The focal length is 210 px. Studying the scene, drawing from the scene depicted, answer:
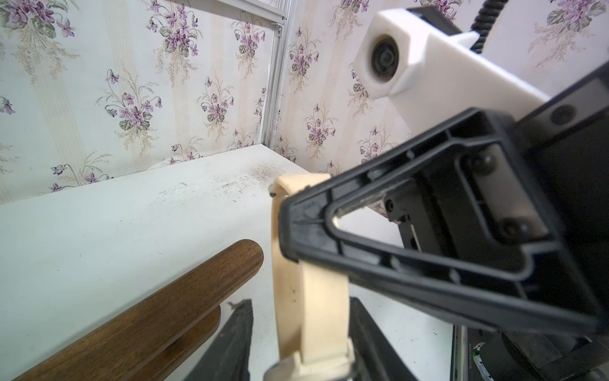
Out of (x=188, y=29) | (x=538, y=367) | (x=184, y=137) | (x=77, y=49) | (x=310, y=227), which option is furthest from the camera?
(x=184, y=137)

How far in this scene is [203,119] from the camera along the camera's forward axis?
0.64m

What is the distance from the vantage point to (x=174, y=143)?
60.1 centimetres

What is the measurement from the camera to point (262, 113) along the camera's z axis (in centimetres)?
82.1

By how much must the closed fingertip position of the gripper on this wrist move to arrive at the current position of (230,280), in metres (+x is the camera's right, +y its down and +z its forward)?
(-0.087, 0.057, 0.169)

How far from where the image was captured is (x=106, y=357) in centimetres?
17.8

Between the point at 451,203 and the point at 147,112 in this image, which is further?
the point at 147,112

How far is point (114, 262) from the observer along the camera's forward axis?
0.33 metres

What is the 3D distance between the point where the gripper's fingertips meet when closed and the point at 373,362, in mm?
39

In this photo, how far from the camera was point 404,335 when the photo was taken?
347 mm

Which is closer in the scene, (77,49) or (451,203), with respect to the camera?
(451,203)

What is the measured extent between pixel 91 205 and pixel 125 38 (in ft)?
1.04

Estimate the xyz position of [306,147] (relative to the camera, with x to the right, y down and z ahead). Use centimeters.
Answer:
(2.0, -14.1, 80.5)

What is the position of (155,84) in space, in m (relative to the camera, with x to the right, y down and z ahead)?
(-0.343, -0.230, 0.506)

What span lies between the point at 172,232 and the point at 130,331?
22.8cm

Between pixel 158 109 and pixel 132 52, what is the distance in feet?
0.39

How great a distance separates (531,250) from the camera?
0.06m

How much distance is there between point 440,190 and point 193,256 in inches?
15.40

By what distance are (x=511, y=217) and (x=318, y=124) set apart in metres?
0.71

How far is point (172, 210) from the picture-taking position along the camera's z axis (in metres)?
0.44

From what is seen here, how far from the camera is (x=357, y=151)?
69.5cm

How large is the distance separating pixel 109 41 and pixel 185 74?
0.16 metres

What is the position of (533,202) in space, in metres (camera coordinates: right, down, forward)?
(0.068, 0.004, 0.063)

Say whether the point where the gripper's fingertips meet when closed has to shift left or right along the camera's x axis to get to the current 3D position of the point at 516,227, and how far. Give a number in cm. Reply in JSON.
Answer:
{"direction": "right", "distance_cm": 6.5}

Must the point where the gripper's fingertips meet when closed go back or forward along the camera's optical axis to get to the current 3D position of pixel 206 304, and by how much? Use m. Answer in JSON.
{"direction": "forward", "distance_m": 0.140}

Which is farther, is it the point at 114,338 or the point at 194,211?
the point at 194,211

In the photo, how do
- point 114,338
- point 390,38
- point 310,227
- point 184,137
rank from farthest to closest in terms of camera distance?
point 184,137 > point 114,338 > point 390,38 > point 310,227
